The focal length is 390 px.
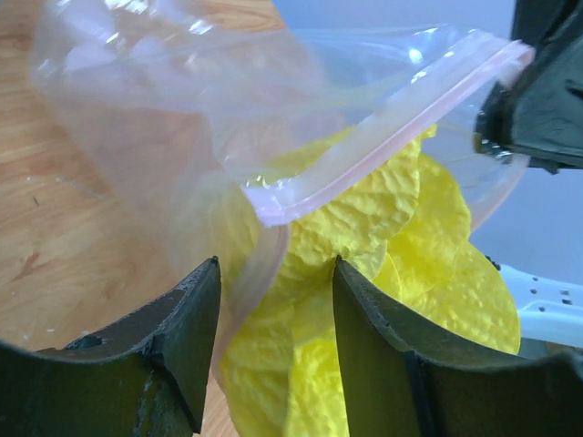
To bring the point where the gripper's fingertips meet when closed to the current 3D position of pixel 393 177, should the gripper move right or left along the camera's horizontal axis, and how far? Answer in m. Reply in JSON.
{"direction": "right", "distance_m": 0.040}

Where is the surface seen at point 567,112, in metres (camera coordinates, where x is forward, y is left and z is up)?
(0.135, -0.093, 0.036)

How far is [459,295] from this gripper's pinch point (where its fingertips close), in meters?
0.075

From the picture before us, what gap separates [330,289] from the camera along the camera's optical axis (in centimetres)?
14.3

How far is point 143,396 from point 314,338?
0.085 meters

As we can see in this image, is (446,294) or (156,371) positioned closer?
(156,371)

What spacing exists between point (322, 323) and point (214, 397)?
0.693ft

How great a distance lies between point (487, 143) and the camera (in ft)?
0.412

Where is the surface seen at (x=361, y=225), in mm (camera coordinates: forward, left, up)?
(137, -24, -2)

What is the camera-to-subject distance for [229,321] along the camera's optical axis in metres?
0.145

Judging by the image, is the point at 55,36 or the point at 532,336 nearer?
the point at 55,36

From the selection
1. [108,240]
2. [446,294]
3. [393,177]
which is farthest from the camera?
[108,240]

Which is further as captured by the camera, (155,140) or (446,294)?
(155,140)

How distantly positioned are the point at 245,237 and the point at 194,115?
0.293 meters

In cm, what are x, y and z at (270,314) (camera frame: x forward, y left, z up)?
(14.0, 0.8, -3.4)

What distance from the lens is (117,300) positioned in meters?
0.281

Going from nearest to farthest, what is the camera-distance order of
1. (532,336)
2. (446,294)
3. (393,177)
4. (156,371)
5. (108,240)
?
(156,371), (393,177), (446,294), (108,240), (532,336)

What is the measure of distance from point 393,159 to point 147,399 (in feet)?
0.335

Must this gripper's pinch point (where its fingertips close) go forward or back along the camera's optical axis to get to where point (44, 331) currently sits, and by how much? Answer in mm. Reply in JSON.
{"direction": "forward", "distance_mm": 93}

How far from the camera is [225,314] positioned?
14.6 cm

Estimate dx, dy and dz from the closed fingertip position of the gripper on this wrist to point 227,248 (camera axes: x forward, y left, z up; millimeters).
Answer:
(0, 19, 8)

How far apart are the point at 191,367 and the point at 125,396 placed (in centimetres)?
4.2

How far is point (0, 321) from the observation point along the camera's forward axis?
0.228m

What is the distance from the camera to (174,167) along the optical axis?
363 millimetres

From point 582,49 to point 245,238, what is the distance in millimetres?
130

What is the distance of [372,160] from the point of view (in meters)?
0.122

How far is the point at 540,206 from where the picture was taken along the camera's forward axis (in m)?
0.642
